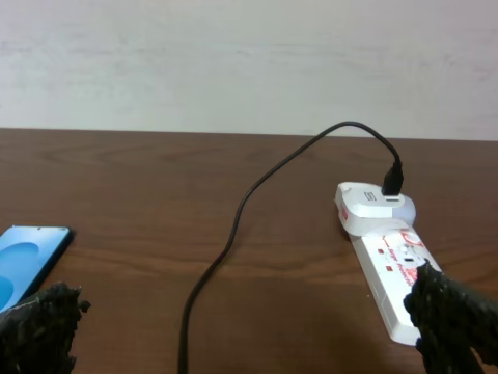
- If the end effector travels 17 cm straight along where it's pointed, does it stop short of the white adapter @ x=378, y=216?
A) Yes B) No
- A)
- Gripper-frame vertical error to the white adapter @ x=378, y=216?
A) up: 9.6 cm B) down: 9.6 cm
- B)
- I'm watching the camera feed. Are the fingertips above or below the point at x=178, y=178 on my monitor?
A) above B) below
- B)
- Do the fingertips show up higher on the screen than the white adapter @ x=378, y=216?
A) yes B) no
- B)
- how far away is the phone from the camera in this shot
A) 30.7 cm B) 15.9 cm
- A)
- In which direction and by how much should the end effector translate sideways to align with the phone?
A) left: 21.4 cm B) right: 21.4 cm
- A)
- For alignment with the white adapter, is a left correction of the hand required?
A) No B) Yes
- A)
